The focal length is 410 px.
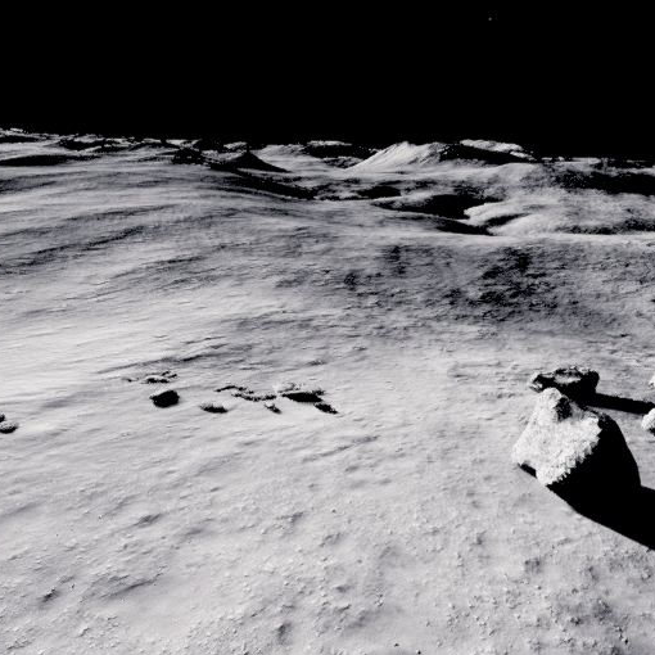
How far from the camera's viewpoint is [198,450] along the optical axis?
40.1 feet

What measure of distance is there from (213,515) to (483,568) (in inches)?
231

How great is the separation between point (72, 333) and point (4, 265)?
1351 inches

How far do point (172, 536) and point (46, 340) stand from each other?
24.6 metres

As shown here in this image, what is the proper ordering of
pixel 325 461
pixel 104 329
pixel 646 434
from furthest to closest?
pixel 104 329 > pixel 646 434 > pixel 325 461

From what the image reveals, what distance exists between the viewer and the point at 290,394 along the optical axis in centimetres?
1748

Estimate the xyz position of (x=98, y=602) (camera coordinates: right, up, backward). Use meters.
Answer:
(-3.95, -4.74, -6.68)

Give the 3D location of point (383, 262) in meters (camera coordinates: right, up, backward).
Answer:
(7.39, 8.57, -55.98)

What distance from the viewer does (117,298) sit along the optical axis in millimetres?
40858

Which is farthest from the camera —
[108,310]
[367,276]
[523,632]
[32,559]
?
[367,276]

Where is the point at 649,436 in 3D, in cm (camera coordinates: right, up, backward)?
(1252, -427, -1628)

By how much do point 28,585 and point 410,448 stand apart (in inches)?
396

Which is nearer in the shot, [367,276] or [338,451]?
[338,451]

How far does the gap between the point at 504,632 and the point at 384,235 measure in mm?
72906

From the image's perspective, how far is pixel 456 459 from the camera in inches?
492

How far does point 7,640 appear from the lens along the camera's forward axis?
5.93 metres

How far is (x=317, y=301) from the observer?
3950 cm

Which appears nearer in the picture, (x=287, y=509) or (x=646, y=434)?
(x=287, y=509)

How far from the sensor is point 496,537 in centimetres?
904

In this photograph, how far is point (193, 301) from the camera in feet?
125

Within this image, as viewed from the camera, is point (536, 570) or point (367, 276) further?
point (367, 276)

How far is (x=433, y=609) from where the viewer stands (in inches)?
279

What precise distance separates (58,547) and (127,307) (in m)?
32.5
